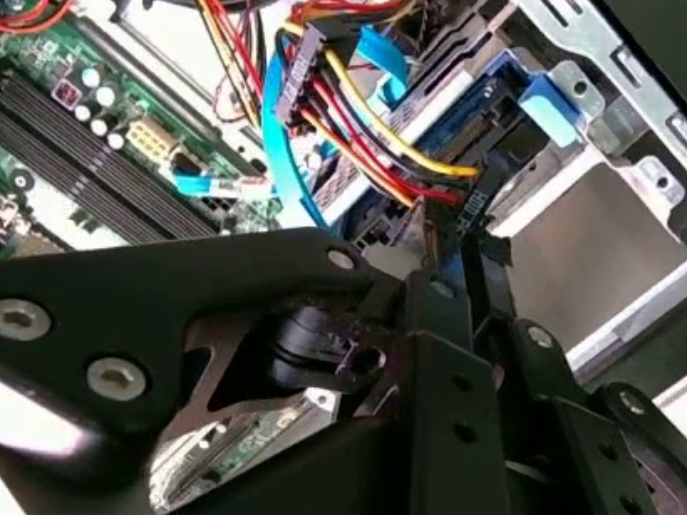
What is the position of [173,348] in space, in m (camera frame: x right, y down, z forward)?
(-0.020, 0.011, 0.079)

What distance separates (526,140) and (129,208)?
0.763 ft

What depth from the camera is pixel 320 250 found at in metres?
0.11

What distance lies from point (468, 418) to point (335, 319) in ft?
0.10

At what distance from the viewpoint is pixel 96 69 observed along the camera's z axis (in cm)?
32.3

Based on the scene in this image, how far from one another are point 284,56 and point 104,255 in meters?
0.10

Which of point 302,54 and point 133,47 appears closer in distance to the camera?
point 302,54

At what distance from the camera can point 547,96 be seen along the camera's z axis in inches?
6.59

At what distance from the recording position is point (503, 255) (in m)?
0.15

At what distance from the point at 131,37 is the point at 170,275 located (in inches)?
10.58

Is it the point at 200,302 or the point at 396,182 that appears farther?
the point at 396,182

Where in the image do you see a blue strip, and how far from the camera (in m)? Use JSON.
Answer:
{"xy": [384, 52], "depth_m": 0.227}

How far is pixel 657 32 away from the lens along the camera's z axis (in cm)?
14.8

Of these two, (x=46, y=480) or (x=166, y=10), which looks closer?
(x=46, y=480)

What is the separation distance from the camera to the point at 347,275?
11.1cm

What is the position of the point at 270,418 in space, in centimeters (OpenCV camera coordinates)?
(-4.4, 9.9, 40.8)

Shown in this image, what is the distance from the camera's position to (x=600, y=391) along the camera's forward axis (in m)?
0.11

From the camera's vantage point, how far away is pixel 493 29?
20.5 cm
